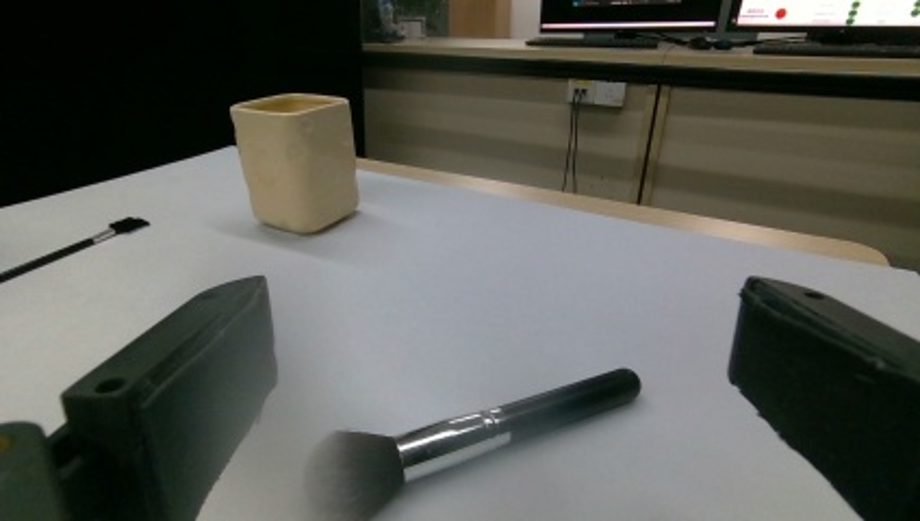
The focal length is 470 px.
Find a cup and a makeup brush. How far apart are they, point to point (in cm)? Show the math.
Cup: pixel (296, 135), depth ≈ 37.9 cm
Makeup brush: pixel (363, 465), depth ≈ 18.8 cm
Gap in the image plane ≈ 20.4 cm
Depth gap = 37.9 - 18.8 = 19.1 cm
Straight-line distance = √(gap in the image plane² + depth gap²) = √(20.4² + 19.1²) = 27.9 cm
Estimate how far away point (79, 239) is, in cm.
42.2
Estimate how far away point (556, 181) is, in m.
1.60
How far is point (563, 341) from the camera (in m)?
0.29
